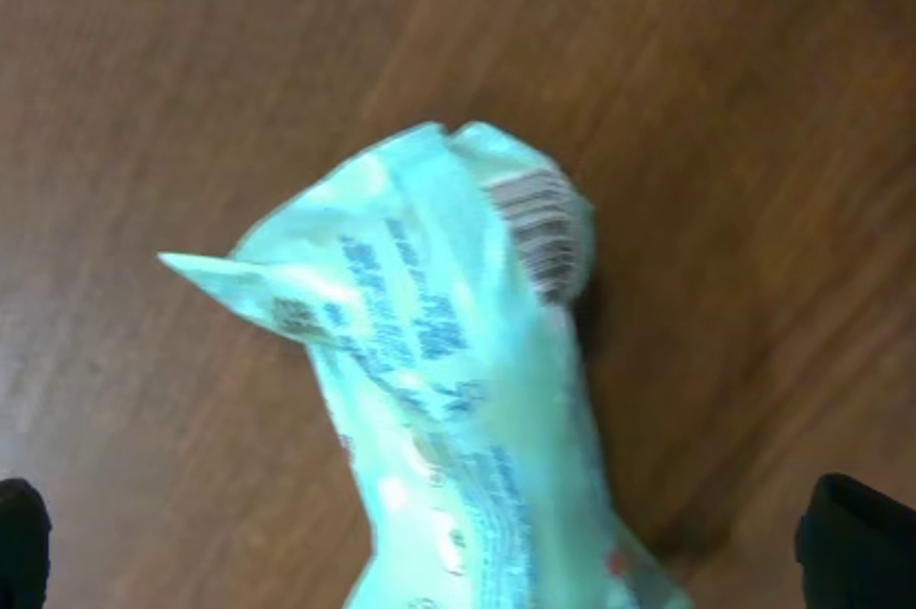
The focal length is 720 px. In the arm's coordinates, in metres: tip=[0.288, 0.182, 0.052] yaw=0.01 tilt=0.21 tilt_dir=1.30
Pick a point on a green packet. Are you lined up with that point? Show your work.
Green packet: at (416, 268)
Going straight down, the gripper lands at: (436, 443)
Gap right in the picture ≈ -0.004 m
Gap up in the picture ≈ 0.028 m
Picture right, in the arm's axes = (cos(yaw), sin(yaw)) = (cos(0.01), sin(0.01)) = (1.000, 0.010)
Picture up, in the arm's axes = (-sin(yaw), cos(yaw)) = (-0.010, 1.000)
Move = gap right * picture right + gap up * picture up = -0.004 * (1.000, 0.010) + 0.028 * (-0.010, 1.000) = (-0.004, 0.028) m
New position = tip + move = (0.288, 0.182) + (-0.004, 0.028) = (0.284, 0.210) m
Distance to move = sqrt((-0.004)^2 + 0.028^2) = 0.028 m
Lined up (within 0.02 m)? 0.028 >= 0.02, so no
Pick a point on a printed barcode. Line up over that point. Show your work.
Printed barcode: at (533, 195)
Going straight down, the gripper lands at: (436, 443)
Gap right in the picture ≈ 0.017 m
Gap up in the picture ≈ 0.038 m
Picture right, in the arm's axes = (cos(yaw), sin(yaw)) = (cos(0.01), sin(0.01)) = (1.000, 0.010)
Picture up, in the arm's axes = (-sin(yaw), cos(yaw)) = (-0.010, 1.000)
Move = gap right * picture right + gap up * picture up = 0.017 * (1.000, 0.010) + 0.038 * (-0.010, 1.000) = (0.017, 0.038) m
New position = tip + move = (0.288, 0.182) + (0.017, 0.038) = (0.305, 0.220) m
Distance to move = sqrt(0.017^2 + 0.038^2) = 0.042 m
Lined up to begin with (within 0.02 m)? 0.042 >= 0.02, so no
